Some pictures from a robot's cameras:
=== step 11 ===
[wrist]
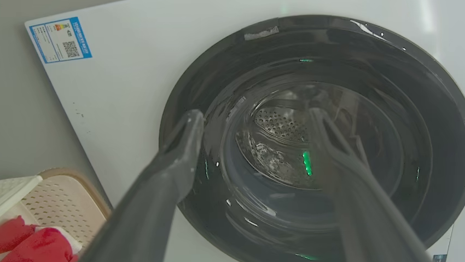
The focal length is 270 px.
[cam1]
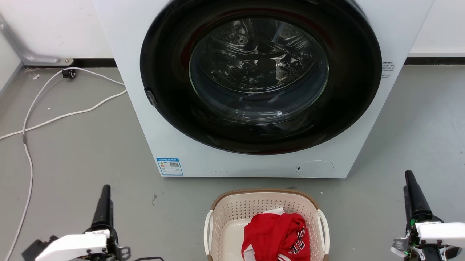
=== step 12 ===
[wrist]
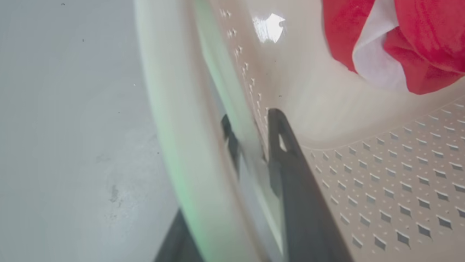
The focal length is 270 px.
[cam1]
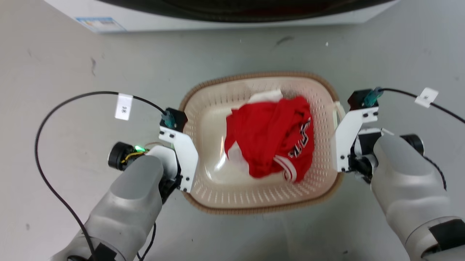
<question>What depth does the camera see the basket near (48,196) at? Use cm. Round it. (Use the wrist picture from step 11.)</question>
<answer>Approx. 48 cm.</answer>
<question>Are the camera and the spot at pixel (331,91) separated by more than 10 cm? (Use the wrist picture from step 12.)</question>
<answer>Yes.</answer>
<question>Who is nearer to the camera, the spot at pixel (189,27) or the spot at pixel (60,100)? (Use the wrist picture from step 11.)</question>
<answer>The spot at pixel (189,27).</answer>
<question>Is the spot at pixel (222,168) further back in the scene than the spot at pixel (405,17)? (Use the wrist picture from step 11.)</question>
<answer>Yes.</answer>
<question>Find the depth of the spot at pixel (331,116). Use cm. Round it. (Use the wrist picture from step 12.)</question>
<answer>Approx. 23 cm.</answer>
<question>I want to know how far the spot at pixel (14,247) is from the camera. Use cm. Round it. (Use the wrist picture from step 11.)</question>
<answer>Approx. 45 cm.</answer>
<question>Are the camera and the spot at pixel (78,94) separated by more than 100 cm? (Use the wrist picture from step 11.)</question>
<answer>No.</answer>
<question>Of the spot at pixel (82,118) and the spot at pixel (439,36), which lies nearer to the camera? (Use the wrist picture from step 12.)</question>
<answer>The spot at pixel (439,36).</answer>
